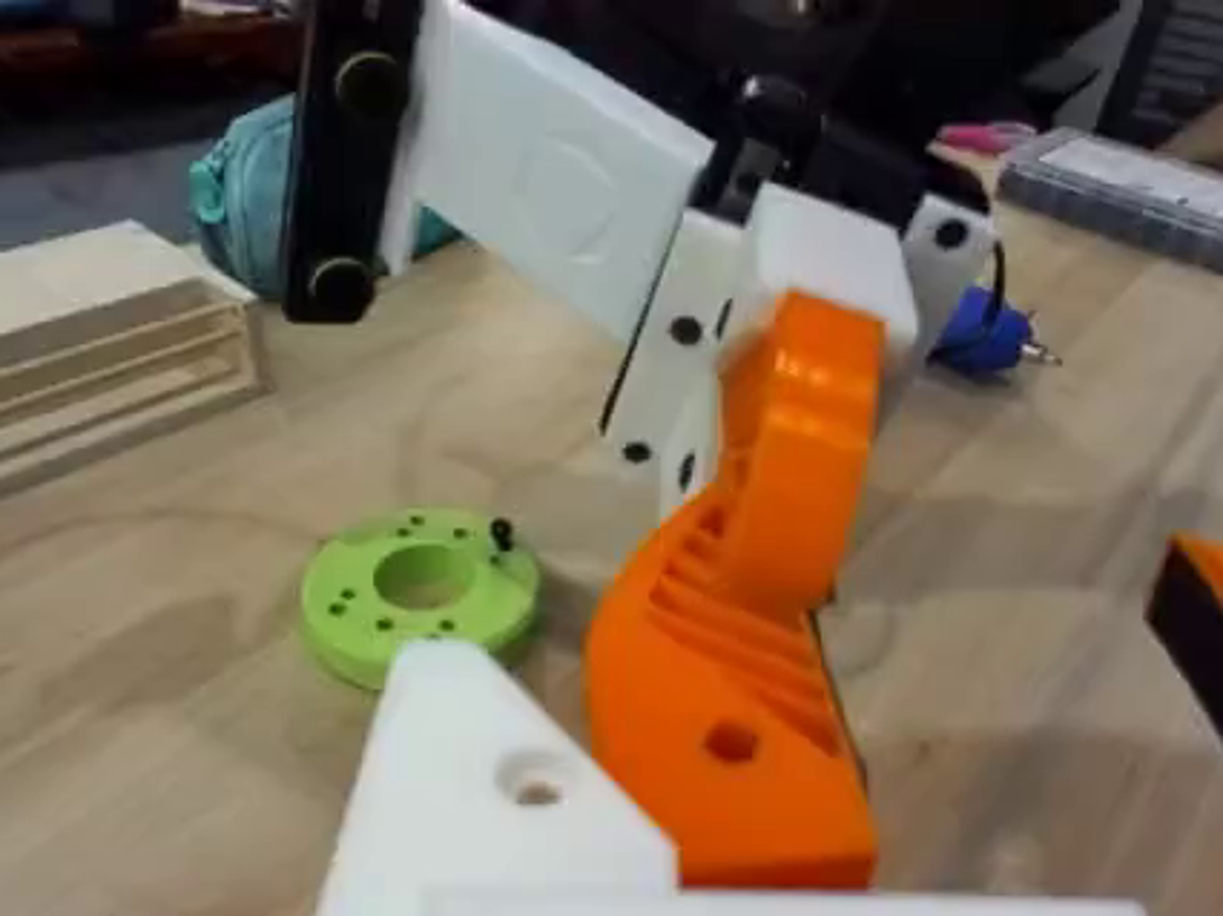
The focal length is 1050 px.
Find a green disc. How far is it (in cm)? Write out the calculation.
Position in the image: (417, 575)
Endpoints: (303, 625), (532, 560)
Size in pixels = √((532 - 303)² + (625 - 560)²) = 238 px
Physical size ≈ 8.7 cm
Depth = focal length · physical size / size in pixels = 1050 · 8.7 / 238 = 38.4 cm
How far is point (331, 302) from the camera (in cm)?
32.4
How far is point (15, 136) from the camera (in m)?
1.385
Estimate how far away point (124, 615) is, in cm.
38.9
